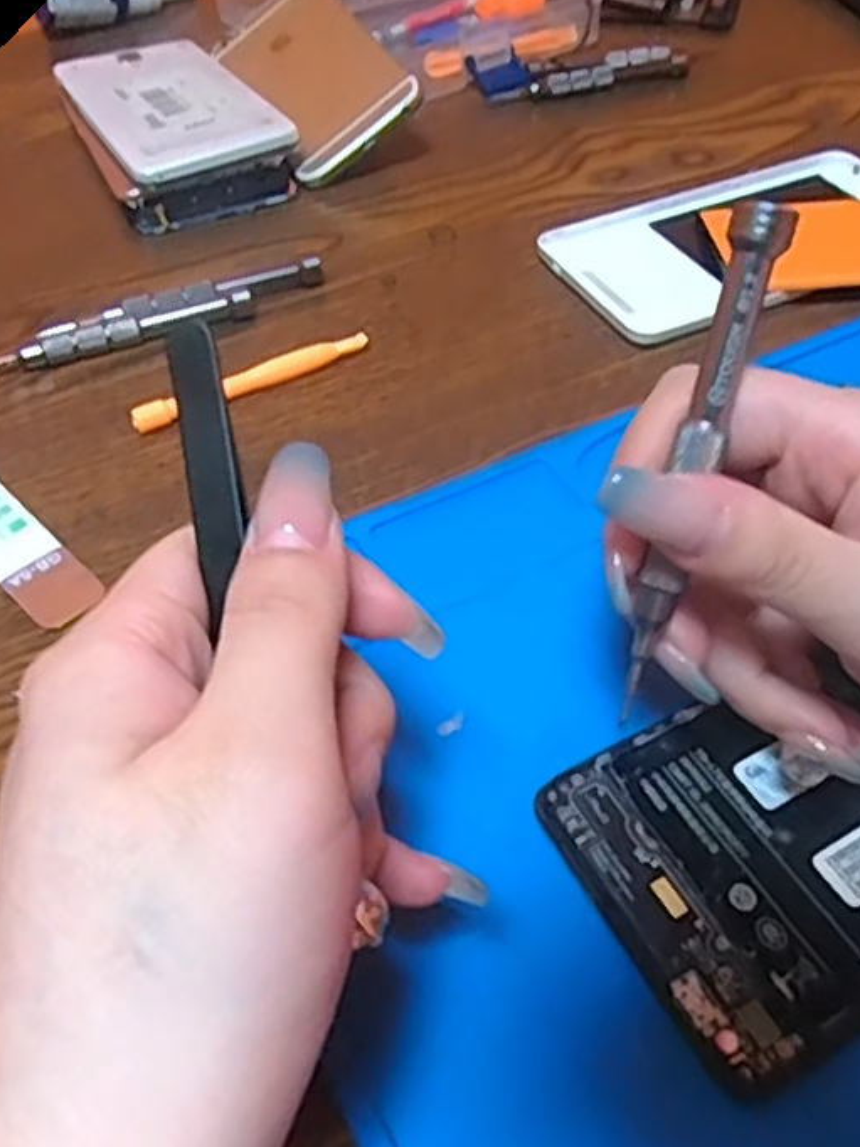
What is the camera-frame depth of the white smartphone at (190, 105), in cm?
46.0
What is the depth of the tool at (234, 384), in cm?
33.9
